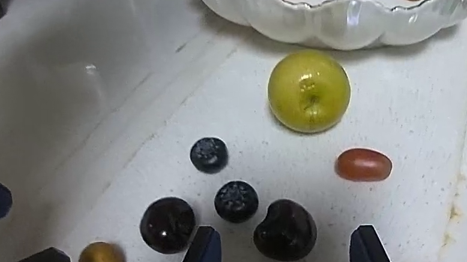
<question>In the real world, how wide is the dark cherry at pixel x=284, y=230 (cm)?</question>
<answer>2.6</answer>
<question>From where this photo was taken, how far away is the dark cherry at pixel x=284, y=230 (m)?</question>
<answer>0.160</answer>
